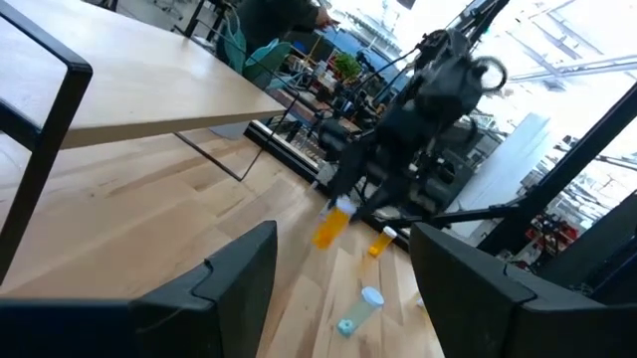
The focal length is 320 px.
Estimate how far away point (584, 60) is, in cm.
348.4
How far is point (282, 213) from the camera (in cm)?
54.8
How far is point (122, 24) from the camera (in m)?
0.342
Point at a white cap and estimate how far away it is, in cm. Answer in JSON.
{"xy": [372, 296], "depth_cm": 37.0}
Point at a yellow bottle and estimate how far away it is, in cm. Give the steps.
Pixel: (388, 235)
Opposite edges: (370, 254), (392, 229)
Size in the image = √((392 − 370)² + (254 − 229)²) = 33 px
Actual size ≈ 6.7 cm
Distance = focal length × actual size ÷ size in the image = 320 × 6.7 ÷ 33 = 65.0 cm
